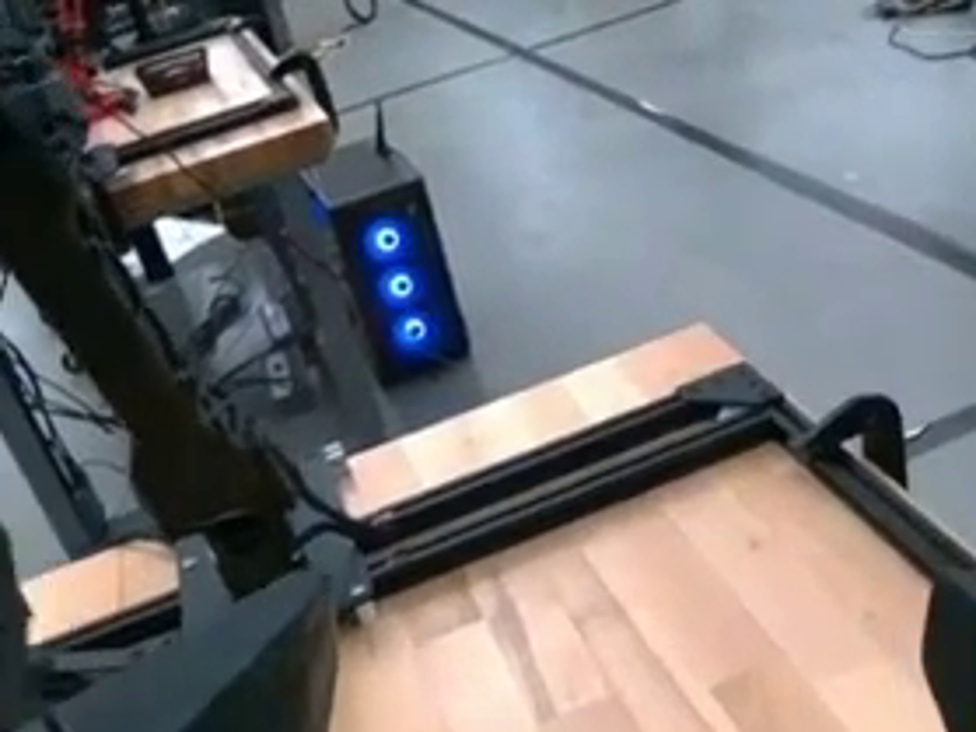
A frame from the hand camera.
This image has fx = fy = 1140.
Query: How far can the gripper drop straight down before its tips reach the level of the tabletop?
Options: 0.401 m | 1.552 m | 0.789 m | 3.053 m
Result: 0.401 m
